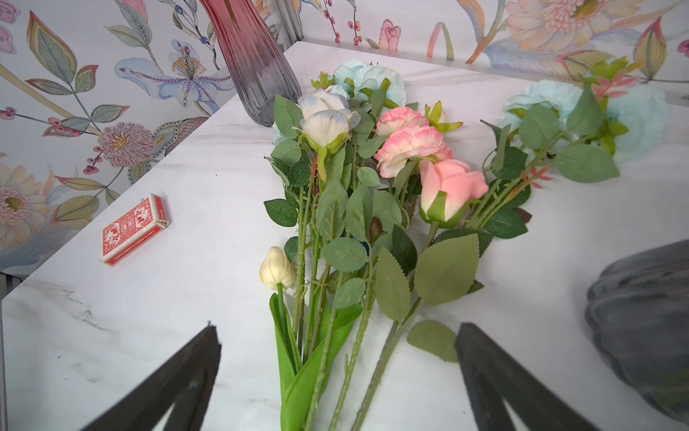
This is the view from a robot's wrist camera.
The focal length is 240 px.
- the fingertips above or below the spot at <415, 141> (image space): below
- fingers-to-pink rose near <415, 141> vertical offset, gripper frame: up by 3.6 cm
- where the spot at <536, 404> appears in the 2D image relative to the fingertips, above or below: below
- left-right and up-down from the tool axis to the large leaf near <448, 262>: right by 9.6 cm; down by 4.6 cm
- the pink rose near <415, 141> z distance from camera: 23.5 cm
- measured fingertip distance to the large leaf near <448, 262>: 15.0 cm
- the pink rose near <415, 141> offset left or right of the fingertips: right by 7.5 cm
